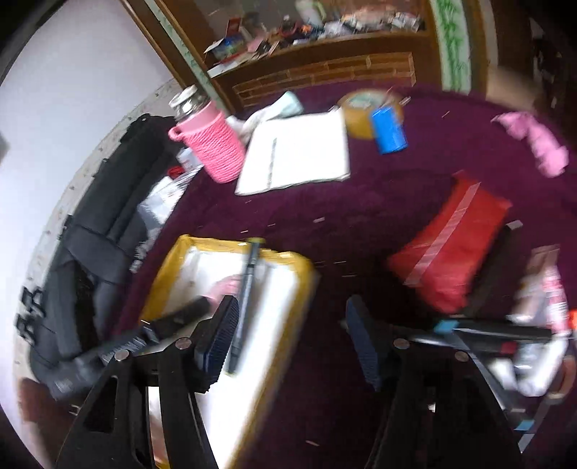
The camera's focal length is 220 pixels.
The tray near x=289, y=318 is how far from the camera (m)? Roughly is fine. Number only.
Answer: 0.18
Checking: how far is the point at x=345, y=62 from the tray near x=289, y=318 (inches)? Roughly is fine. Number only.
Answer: 42
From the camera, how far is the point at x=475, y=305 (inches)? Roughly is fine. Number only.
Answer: 6
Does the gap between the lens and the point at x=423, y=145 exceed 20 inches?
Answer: no
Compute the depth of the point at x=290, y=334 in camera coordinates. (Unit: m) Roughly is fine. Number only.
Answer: 0.18
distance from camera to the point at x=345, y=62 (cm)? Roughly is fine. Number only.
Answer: 72
